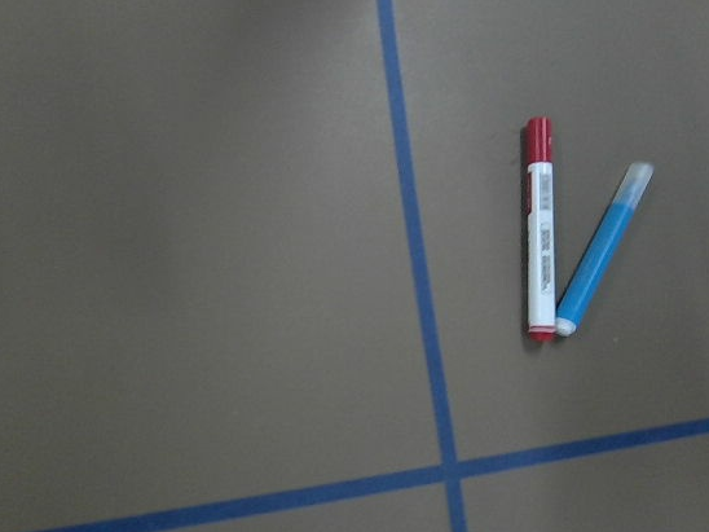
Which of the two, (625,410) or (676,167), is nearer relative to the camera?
(625,410)

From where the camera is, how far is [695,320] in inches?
15.94

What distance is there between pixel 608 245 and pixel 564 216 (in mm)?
33

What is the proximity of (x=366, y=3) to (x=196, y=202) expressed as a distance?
6.54 inches

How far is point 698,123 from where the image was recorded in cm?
42.8

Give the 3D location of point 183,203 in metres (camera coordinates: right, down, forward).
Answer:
(-0.094, -0.034, 0.333)

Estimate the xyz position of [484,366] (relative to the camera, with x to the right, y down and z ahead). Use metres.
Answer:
(0.079, 0.061, 0.363)

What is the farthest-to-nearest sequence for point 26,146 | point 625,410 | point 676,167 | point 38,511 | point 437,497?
1. point 676,167
2. point 625,410
3. point 437,497
4. point 26,146
5. point 38,511

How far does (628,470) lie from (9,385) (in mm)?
360

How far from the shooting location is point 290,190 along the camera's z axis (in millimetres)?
348

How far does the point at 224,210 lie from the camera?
0.337 meters

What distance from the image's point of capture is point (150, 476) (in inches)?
12.20

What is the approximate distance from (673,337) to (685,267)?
5.0 cm

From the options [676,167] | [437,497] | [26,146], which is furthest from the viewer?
[676,167]

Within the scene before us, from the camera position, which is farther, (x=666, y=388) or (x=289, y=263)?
(x=666, y=388)

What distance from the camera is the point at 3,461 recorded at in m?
0.295

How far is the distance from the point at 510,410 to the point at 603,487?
79mm

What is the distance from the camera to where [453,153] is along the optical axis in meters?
0.377

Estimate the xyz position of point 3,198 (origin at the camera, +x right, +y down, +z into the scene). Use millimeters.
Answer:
(-180, -35, 311)

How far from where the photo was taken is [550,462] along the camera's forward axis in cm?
36.5

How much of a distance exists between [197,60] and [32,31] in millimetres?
86

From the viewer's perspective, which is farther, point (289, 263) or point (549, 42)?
point (549, 42)

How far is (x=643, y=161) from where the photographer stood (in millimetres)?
412
